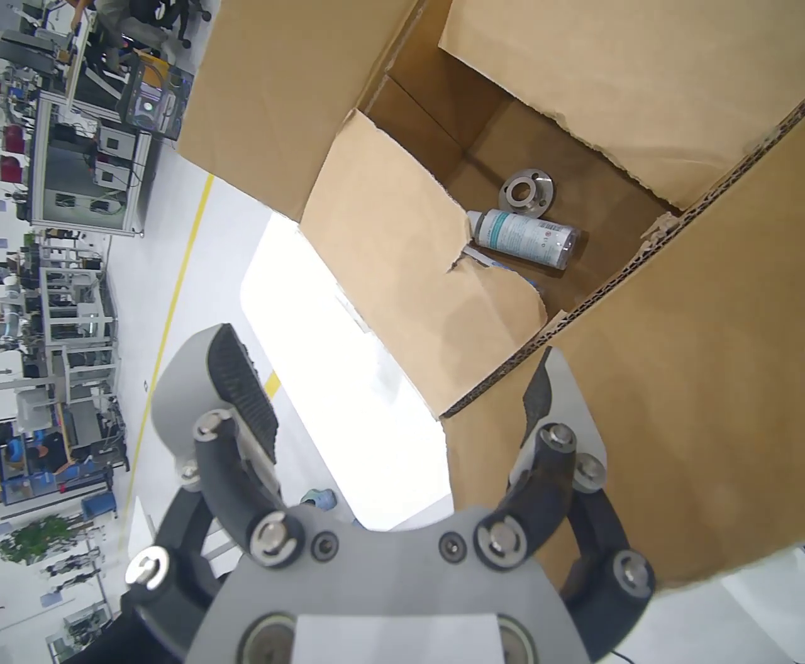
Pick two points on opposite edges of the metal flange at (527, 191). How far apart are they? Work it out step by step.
True size ≈ 5.5 cm
Opposite edges: (501, 186), (553, 197)
Size in the image = √((553 − 501)² + (197 − 186)²) = 53 px
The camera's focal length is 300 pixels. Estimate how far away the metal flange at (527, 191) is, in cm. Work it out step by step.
Distance = focal length × true size / size in the image = 300 × 5.5 / 53 = 31.1 cm
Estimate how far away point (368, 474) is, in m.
0.488
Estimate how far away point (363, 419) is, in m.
0.487
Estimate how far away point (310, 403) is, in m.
0.567
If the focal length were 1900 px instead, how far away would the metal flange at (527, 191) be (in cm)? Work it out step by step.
Distance = focal length × true size / size in the image = 1900 × 5.5 / 53 = 197.2 cm
